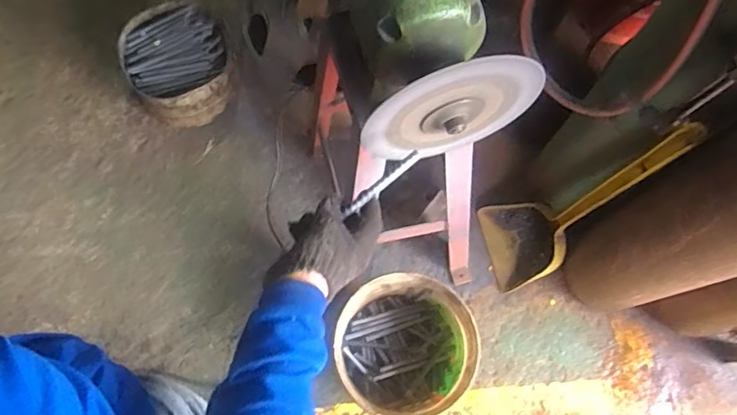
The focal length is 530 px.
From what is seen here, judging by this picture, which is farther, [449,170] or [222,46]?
[222,46]

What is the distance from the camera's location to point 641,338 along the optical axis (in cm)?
139.7

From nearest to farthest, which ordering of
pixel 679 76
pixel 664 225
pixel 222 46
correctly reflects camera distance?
1. pixel 679 76
2. pixel 664 225
3. pixel 222 46

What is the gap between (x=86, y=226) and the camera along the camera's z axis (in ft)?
4.673

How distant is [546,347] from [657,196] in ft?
1.654

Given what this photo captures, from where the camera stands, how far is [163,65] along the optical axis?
4.683ft

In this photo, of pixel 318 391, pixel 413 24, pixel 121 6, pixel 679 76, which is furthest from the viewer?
pixel 121 6

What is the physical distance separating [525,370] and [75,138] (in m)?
1.349

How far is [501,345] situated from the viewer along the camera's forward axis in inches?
54.57

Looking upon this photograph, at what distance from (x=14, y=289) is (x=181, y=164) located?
0.528 meters

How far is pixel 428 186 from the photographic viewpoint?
1.332m

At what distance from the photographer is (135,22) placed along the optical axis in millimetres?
1403

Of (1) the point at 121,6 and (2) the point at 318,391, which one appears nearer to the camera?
(2) the point at 318,391

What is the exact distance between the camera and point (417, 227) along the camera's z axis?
1.178 m

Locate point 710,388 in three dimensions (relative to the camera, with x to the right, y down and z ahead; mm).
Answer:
(891, 470, 1395)

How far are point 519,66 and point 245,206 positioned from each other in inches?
41.25

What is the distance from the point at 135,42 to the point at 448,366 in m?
1.142

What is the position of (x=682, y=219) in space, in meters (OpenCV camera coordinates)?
(0.558, 0.021, 0.950)

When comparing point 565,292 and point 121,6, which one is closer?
point 565,292

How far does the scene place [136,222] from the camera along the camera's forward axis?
1.429 meters

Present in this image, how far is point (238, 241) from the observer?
1.455 meters

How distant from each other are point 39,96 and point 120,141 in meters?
0.262

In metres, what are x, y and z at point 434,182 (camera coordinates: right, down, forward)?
(0.164, -0.061, 1.329)
